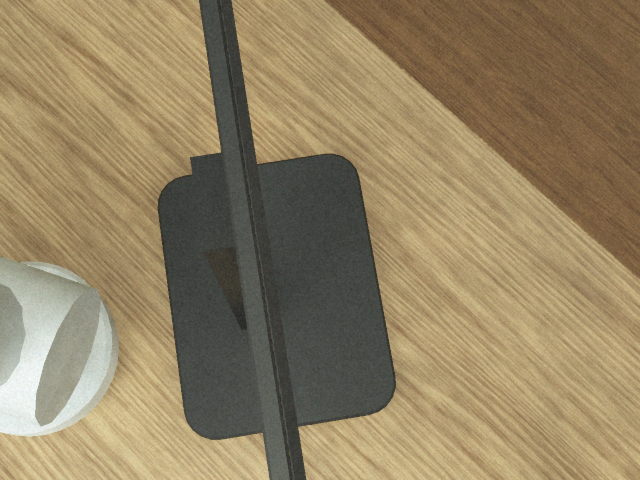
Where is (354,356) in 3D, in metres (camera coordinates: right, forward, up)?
(0.028, 0.818, -0.093)

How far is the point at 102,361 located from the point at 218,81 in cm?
44.8

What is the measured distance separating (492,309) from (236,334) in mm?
209

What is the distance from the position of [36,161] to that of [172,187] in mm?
121

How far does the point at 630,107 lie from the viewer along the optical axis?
63.03 inches

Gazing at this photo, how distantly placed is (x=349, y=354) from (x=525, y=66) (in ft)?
3.05

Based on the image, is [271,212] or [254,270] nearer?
[254,270]

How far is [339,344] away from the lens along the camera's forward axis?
820 mm

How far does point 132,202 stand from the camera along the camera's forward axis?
0.86 metres

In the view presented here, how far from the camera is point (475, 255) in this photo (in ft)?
2.78

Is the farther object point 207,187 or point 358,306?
point 358,306

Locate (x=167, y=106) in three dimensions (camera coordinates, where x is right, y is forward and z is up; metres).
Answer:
(-0.131, 0.882, 0.115)

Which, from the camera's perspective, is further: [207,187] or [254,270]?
[207,187]

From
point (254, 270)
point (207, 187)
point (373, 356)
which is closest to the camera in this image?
point (254, 270)

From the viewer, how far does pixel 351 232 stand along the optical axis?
843mm

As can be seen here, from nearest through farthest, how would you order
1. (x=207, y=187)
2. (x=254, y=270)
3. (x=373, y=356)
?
1. (x=254, y=270)
2. (x=207, y=187)
3. (x=373, y=356)

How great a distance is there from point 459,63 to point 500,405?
905mm

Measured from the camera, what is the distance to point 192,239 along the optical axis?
84.2 cm

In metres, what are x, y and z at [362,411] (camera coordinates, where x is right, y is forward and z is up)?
(0.033, 0.807, -0.135)

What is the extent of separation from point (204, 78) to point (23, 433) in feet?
1.09

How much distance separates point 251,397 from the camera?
810 millimetres

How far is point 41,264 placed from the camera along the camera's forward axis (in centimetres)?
81.3

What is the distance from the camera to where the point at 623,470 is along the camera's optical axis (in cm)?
80.5
